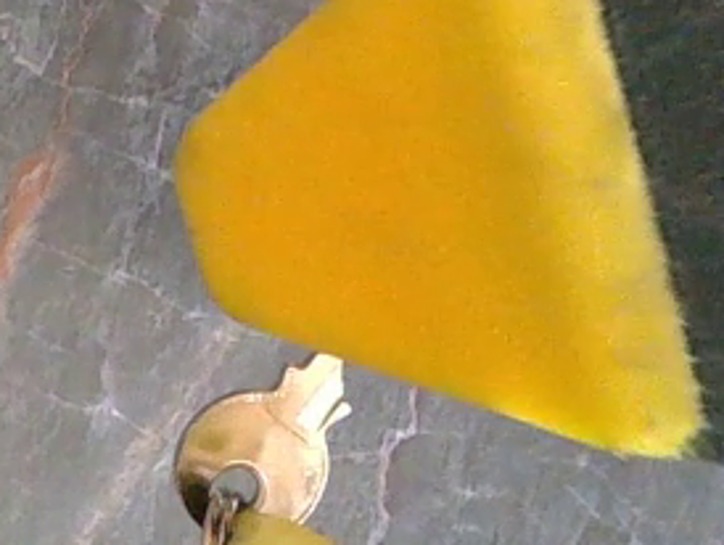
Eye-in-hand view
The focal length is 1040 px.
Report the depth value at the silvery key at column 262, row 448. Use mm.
101 millimeters
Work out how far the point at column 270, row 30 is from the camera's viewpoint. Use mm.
182 millimeters
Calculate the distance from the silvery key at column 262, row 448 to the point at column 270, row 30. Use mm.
101 millimeters
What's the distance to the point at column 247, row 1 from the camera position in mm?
178 millimeters
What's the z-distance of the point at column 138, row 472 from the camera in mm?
168 millimeters
